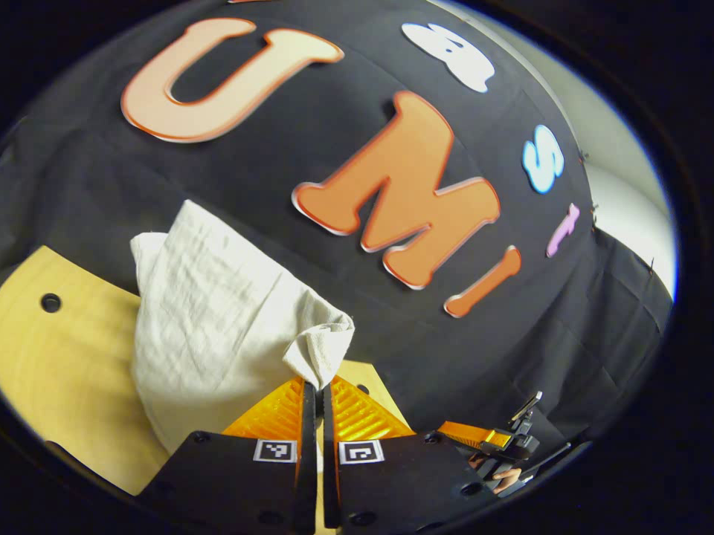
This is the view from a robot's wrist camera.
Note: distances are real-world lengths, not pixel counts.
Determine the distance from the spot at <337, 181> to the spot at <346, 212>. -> Approx. 0.063 meters.
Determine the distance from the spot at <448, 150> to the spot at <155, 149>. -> Approx. 0.483 meters.
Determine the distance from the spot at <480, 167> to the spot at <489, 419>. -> Approx. 0.911 meters.
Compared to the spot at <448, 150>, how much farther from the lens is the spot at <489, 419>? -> Approx. 0.261 meters.
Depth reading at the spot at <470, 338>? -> Approx. 0.684 meters.
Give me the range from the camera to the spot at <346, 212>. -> Approx. 0.392 meters.
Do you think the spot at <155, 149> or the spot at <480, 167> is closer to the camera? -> The spot at <155, 149>.
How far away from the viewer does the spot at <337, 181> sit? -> Approx. 0.353 meters.
